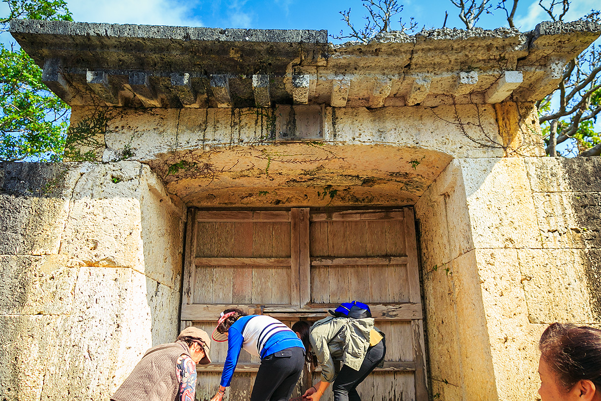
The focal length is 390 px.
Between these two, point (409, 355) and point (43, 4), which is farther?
point (43, 4)

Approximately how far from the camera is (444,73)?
149 inches

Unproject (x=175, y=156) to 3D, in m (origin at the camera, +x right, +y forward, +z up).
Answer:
(-1.26, 3.93, 0.43)

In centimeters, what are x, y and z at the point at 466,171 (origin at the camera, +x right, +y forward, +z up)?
(158, 381, 27)

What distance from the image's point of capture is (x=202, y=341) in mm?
3281

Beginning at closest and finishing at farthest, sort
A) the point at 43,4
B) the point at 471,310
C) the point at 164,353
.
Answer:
the point at 164,353
the point at 471,310
the point at 43,4

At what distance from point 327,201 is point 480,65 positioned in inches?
89.8

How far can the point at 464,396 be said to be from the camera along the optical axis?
3747 mm

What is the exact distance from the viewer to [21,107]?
10.00 m

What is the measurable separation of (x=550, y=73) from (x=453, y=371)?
3.02 m

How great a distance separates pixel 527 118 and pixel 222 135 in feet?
10.00

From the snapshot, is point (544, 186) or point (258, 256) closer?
point (544, 186)

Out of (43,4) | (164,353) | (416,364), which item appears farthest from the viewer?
(43,4)

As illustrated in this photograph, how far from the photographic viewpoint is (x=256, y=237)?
507 cm

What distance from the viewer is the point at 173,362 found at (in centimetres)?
301

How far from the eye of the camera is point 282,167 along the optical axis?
4369 mm

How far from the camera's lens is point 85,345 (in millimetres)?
3198

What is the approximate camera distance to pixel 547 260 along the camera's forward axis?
137 inches

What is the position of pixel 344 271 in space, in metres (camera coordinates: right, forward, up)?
(0.56, 4.96, -0.91)

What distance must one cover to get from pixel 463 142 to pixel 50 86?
13.2 ft

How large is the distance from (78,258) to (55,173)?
34.9 inches

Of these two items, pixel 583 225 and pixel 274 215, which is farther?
pixel 274 215

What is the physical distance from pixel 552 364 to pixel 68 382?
343 cm
